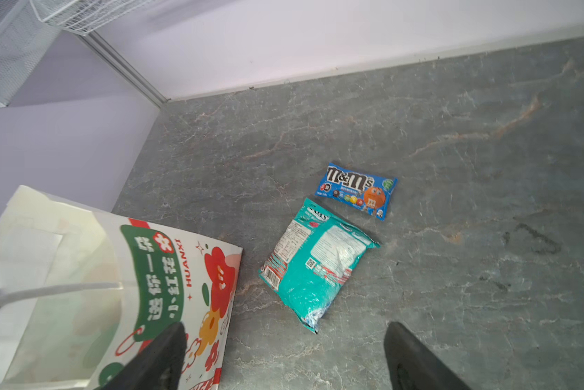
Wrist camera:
Horizontal side of the fingertips where the teal bag located at (309,265) appears: right
On the horizontal axis of the image, the gripper is positioned relative to the blue wrapper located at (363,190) on the left.
Along the image's vertical axis, the teal bag located at (309,265) is displaced from the blue wrapper in this direction: down.
